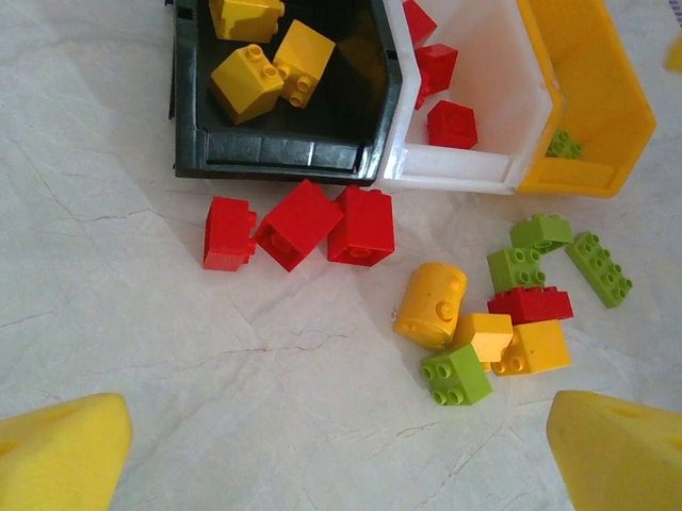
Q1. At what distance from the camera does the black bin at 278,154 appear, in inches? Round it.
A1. 9

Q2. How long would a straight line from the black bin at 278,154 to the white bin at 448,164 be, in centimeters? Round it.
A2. 12

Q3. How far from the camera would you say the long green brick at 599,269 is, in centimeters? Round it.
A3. 35

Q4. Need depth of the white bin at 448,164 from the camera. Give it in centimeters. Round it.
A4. 28

